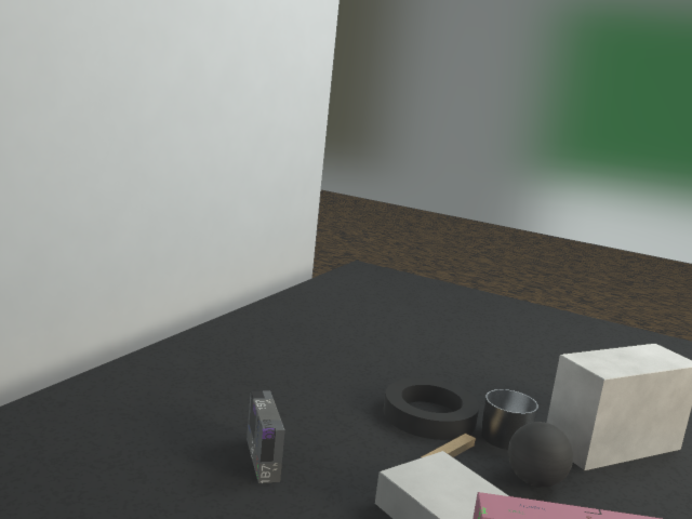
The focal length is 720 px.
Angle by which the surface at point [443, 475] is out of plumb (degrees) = 90
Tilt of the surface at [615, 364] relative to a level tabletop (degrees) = 0
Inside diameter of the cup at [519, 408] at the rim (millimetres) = 58
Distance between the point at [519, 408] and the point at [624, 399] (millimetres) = 125
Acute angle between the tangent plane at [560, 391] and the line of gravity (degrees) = 0
